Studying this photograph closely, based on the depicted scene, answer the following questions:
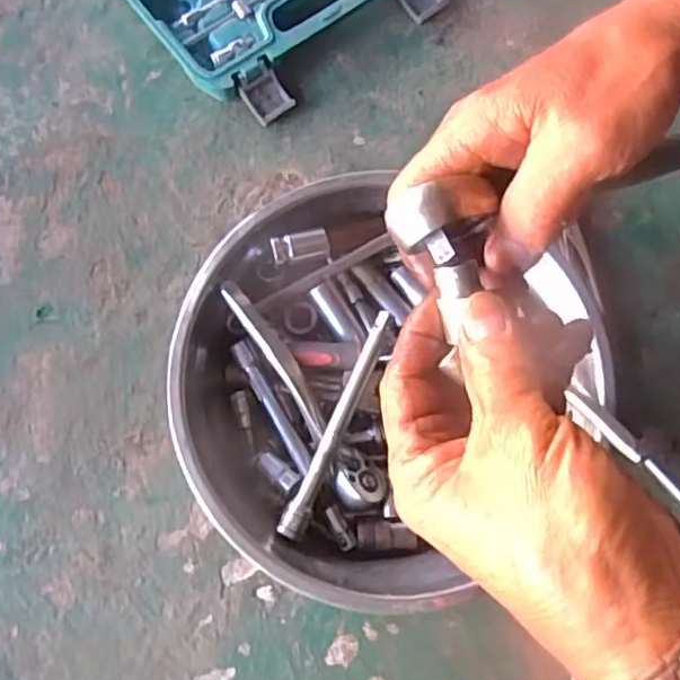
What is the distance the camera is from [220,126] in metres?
0.572

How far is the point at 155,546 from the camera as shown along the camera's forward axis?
19.40 inches

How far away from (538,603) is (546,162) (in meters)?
0.140

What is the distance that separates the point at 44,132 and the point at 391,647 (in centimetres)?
46.9

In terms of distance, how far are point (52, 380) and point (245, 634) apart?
22.4 centimetres

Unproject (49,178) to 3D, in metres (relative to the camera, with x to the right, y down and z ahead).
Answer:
(-0.238, -0.133, 0.556)

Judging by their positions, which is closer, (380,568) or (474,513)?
(474,513)

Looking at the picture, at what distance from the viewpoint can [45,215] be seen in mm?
544

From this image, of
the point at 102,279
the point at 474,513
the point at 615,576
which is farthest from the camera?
the point at 102,279

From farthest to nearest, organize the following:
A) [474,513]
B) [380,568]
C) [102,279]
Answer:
[102,279]
[380,568]
[474,513]

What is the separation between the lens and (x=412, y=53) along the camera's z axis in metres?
0.595

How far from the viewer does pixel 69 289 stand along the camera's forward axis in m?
0.532

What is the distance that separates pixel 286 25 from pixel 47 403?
35.6 cm

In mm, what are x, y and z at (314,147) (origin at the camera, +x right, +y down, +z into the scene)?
(-22, -159, 566)

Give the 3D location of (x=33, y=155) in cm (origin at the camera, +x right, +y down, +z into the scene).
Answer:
(-25.3, -15.4, 56.0)

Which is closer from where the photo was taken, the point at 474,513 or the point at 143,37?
the point at 474,513

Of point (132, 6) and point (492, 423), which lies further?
point (132, 6)

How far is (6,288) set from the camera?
528mm

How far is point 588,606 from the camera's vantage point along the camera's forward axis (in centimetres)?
19.8

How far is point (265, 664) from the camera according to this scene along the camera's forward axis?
18.83 inches

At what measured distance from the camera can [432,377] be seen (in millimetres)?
261

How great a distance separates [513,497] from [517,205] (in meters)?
0.104
